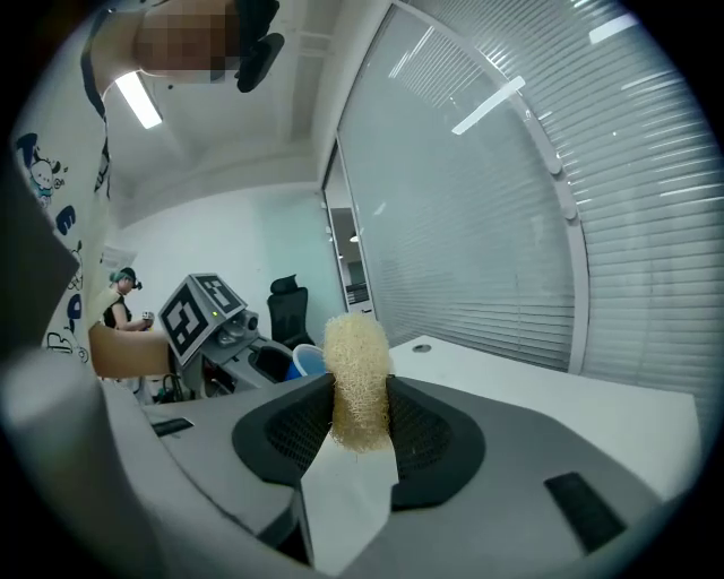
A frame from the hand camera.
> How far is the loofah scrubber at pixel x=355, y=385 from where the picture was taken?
It's 3.9 inches away.
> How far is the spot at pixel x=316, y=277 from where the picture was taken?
It's 76.3 inches away.
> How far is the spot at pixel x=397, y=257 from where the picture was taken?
It's 31.8 inches away.
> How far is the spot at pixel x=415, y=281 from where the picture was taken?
It's 28.2 inches away.
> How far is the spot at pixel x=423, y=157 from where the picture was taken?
It's 19.6 inches away.
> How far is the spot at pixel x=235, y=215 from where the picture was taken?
It's 65.4 inches away.
